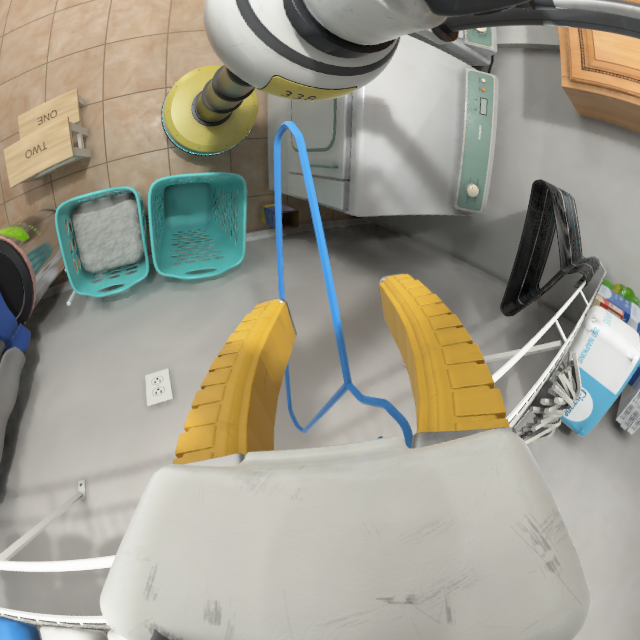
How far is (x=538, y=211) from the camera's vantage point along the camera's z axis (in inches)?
23.21

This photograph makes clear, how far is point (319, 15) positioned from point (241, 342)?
0.363m

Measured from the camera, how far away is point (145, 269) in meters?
0.964

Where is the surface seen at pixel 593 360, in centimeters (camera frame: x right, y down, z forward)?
(55.0, 8.1, 36.2)

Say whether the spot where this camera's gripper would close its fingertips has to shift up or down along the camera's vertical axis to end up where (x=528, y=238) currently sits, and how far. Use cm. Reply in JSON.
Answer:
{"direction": "up", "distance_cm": 23.0}

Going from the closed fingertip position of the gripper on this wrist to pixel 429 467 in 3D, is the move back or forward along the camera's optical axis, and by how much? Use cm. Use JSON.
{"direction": "back", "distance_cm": 12.8}

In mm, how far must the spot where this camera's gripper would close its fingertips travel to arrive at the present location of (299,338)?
617

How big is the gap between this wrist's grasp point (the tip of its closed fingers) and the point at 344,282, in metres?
0.926

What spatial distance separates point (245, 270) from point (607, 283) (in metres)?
1.450

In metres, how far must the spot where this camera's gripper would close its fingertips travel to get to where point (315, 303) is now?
0.775

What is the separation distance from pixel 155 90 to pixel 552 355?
2.094 m

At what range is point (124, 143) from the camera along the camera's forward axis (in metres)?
0.978

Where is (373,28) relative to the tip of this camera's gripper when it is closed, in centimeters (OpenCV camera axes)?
(4.9, -31.4, 1.2)

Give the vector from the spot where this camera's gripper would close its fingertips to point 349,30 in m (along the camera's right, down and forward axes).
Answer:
(0.024, -0.325, 0.025)

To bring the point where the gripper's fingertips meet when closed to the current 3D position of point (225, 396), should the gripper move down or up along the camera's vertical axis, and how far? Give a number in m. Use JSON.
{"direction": "down", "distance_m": 0.032}

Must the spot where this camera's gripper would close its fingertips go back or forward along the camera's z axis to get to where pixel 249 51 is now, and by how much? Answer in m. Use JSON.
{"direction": "forward", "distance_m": 0.068}

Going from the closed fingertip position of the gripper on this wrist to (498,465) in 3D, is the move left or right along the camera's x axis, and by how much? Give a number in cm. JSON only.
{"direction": "right", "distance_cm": 2.0}

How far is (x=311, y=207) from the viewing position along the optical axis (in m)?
0.202

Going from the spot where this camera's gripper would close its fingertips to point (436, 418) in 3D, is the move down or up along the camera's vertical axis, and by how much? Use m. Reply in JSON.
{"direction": "down", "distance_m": 0.030}

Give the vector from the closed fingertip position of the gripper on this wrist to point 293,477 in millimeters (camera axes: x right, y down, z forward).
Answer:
(-14, 35, -123)
